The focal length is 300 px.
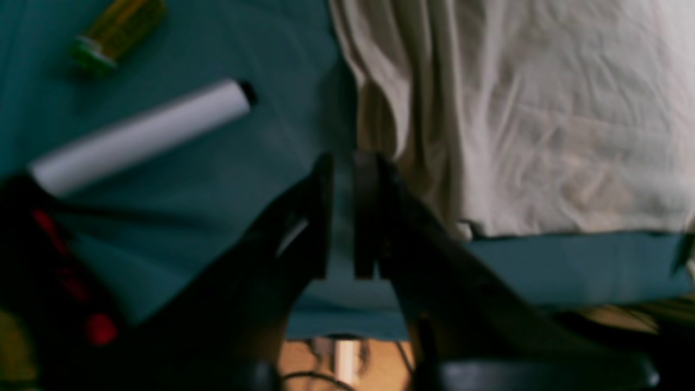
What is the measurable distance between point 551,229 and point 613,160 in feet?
0.28

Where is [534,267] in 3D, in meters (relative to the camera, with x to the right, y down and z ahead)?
(0.136, 0.052, 0.221)

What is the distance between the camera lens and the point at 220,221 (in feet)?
0.55

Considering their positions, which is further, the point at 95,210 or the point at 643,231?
the point at 643,231

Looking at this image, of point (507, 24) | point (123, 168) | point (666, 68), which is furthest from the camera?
point (666, 68)

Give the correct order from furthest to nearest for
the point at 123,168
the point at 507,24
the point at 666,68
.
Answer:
the point at 666,68 → the point at 507,24 → the point at 123,168

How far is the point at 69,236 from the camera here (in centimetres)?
14.4

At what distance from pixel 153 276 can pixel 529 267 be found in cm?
24.5

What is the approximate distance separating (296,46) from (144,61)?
82mm

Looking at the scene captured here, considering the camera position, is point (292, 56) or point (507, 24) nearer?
point (292, 56)

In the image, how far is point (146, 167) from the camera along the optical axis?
0.16m

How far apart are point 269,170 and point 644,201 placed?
311 mm

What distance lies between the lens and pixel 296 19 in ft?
0.58

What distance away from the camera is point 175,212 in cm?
16.1

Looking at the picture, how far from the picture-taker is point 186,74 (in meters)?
0.16

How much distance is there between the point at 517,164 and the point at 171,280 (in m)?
0.24

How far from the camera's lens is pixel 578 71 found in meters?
0.23

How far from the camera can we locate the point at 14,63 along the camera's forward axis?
141 millimetres

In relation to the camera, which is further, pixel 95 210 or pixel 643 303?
pixel 643 303

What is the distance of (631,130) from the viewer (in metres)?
0.25

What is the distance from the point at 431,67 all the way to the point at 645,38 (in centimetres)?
21.7

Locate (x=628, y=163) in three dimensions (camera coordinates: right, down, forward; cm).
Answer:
(23.3, -3.0, 24.7)

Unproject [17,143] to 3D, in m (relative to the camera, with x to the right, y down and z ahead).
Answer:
(-0.166, -0.028, 0.142)
